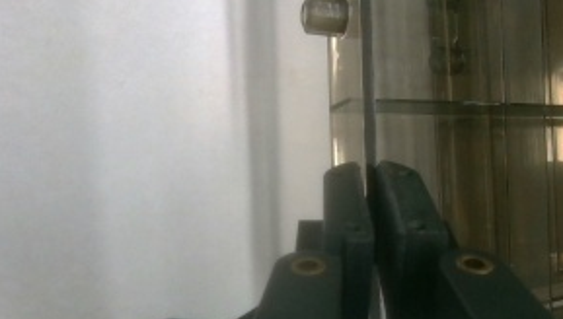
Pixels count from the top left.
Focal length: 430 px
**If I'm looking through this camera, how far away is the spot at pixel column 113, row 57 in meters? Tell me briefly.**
Somewhere near 0.151 m.

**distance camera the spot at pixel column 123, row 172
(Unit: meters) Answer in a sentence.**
I'd estimate 0.151 m.

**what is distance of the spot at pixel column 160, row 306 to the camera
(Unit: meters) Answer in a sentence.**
Its depth is about 0.152 m.

